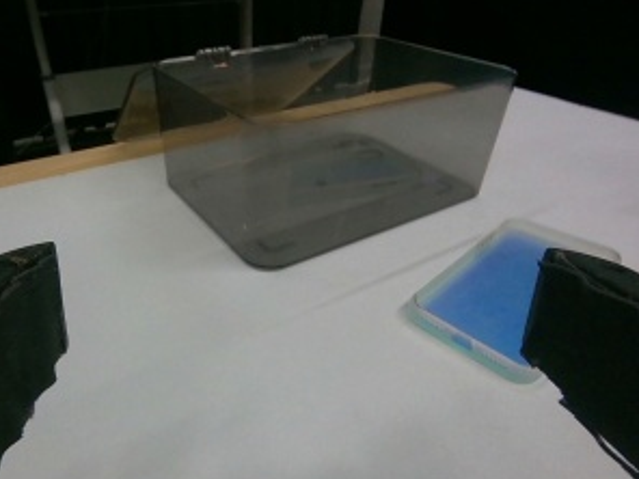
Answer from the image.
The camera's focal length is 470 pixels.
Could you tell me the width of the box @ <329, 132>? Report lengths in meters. 0.254 meters
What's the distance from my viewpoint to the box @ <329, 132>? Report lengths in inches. 10.5 inches
